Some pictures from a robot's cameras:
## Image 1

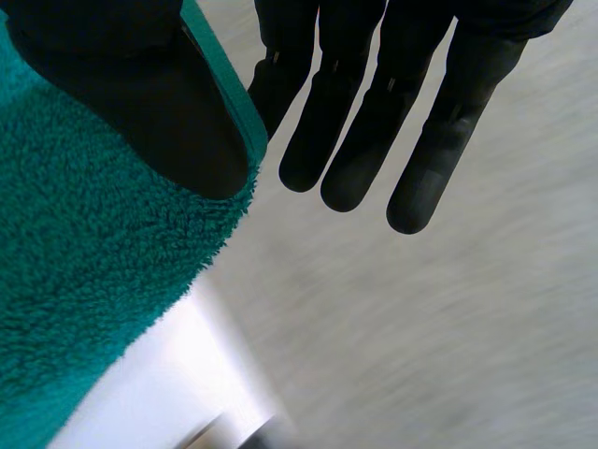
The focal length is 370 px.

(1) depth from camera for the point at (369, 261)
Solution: 0.571 m.
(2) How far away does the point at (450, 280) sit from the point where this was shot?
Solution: 0.556 m.
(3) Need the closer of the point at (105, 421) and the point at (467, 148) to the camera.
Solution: The point at (105, 421).
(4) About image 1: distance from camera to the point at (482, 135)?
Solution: 0.528 m.
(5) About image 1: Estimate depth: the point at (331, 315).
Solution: 0.590 m.
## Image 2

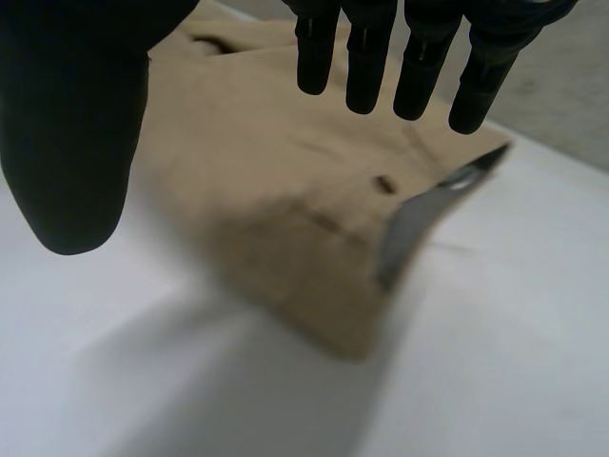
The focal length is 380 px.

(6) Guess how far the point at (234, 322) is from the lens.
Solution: 0.175 m.
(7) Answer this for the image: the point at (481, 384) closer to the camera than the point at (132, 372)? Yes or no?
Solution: No.
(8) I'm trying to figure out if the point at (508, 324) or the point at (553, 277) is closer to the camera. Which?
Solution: The point at (508, 324).
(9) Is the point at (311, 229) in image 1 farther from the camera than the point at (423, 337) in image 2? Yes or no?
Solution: Yes.
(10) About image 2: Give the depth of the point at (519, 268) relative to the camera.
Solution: 0.272 m.
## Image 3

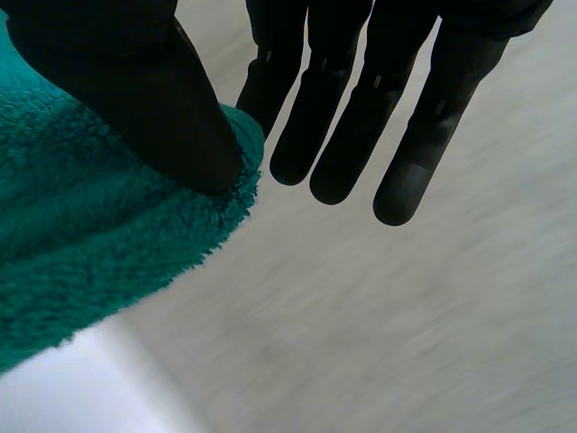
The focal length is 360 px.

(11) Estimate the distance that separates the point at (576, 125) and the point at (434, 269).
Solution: 0.305 m.
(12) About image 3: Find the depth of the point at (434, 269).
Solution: 0.515 m.
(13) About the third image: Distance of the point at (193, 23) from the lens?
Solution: 0.548 m.
